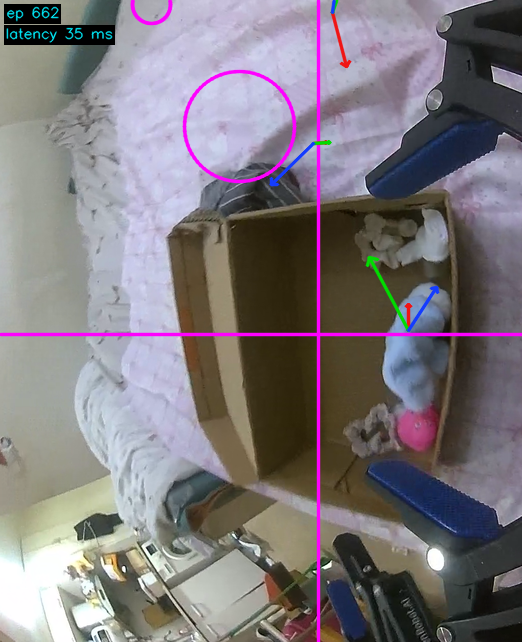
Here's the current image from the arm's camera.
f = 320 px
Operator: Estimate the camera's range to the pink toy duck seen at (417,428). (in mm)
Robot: 256
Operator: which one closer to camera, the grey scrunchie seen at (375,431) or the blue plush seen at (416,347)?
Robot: blue plush
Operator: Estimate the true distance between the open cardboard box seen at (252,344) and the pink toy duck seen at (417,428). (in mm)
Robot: 177
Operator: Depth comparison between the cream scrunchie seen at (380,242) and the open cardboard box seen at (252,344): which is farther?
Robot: open cardboard box
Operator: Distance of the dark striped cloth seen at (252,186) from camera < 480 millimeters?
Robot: yes
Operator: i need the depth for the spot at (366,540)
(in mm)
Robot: 1097
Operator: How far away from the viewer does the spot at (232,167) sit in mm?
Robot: 415
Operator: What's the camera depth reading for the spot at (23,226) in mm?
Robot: 1217
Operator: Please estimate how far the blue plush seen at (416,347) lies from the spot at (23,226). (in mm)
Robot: 1751
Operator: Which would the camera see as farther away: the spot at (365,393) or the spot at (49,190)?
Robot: spot at (49,190)
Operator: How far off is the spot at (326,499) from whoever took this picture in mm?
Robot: 277
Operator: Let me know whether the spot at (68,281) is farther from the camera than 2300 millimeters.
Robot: no
